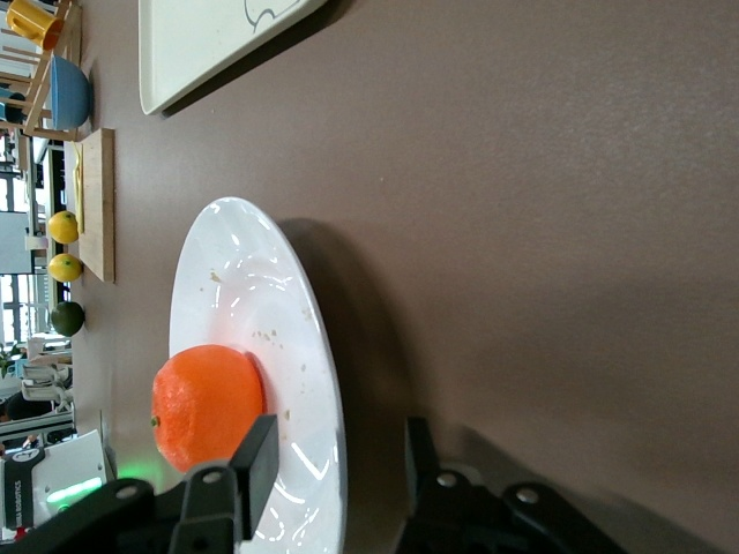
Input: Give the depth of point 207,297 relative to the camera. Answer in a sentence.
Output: The camera is separated from point 207,297 by 303 mm.
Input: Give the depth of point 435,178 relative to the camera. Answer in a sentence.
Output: The camera is separated from point 435,178 by 166 mm.
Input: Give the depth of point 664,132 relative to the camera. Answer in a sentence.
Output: The camera is separated from point 664,132 by 108 mm.
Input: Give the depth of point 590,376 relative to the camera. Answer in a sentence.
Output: The camera is separated from point 590,376 by 124 mm.
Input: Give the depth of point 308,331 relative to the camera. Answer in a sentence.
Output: The camera is separated from point 308,331 by 228 mm.
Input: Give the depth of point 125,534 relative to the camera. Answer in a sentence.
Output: The camera is separated from point 125,534 by 100 mm.
